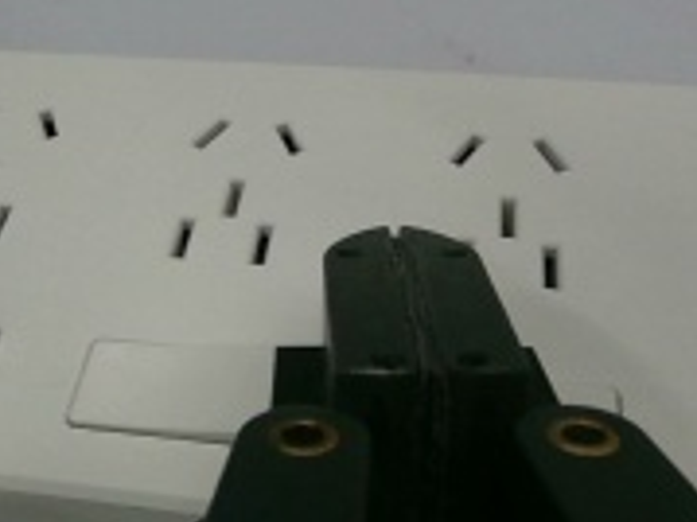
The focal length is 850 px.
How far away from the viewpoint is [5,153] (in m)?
0.144

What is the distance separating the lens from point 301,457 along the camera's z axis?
6.8 centimetres

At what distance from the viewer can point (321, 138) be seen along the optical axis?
14.4cm

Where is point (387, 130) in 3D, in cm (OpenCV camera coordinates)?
(0.7, -2.2, 14.5)

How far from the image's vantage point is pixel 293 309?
122mm

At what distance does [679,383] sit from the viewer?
0.373 ft

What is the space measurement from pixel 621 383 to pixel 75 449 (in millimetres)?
73

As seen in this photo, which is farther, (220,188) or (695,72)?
(695,72)

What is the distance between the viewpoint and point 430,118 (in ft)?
0.479

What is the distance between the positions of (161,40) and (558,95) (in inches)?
3.92

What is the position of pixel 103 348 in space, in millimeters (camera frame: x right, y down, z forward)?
(-35, 12, 119)

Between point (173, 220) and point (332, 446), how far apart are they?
0.073 metres

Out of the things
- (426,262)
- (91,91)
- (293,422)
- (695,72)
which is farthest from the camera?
(695,72)

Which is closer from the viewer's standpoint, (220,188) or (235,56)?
(220,188)

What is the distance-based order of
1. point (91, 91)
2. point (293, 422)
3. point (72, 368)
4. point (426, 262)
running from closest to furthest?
point (293, 422)
point (426, 262)
point (72, 368)
point (91, 91)

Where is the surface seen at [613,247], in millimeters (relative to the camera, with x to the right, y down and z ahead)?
(40, -2, 128)

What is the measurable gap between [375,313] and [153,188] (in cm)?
6.5

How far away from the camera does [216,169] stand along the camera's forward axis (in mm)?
140

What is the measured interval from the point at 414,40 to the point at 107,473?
127 mm

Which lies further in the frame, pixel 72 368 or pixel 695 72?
pixel 695 72

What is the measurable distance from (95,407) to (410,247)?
4.9 cm

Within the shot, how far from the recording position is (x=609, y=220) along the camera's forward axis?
13.1cm

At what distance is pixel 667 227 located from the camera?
130 mm
